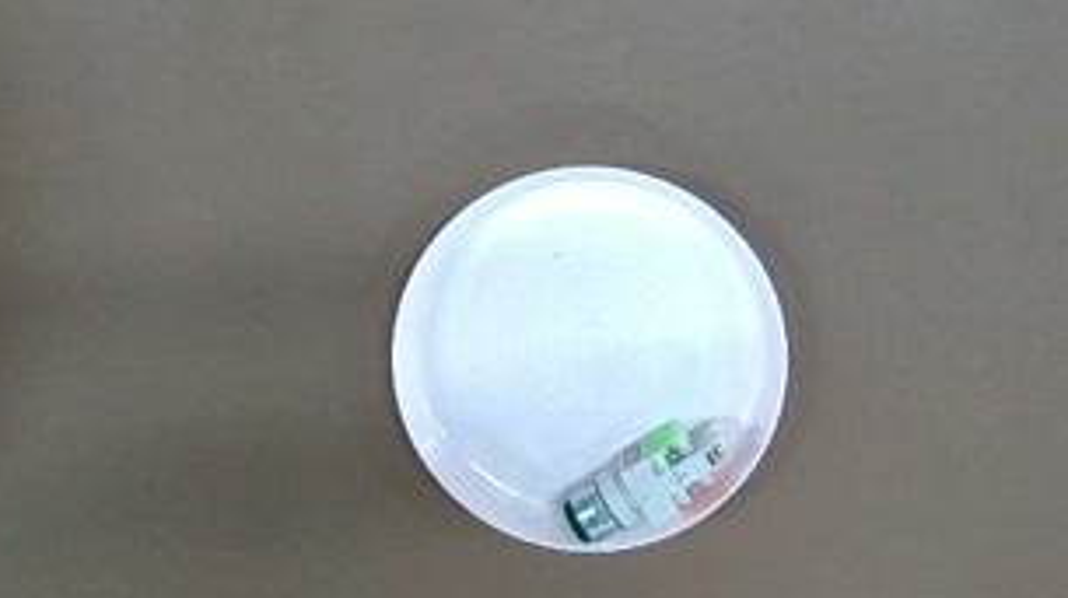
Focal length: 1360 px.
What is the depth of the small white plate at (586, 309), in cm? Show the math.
Real size ≈ 18.4 cm
Edges: (393, 360), (786, 360)
Apparent size = 786 - 393 = 393 px
Distance from the camera = focal length × real size / apparent size = 1360 × 18.4 / 393 = 63.7 cm
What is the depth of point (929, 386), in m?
0.65
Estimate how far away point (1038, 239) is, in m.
0.63
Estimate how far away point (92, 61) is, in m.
0.64
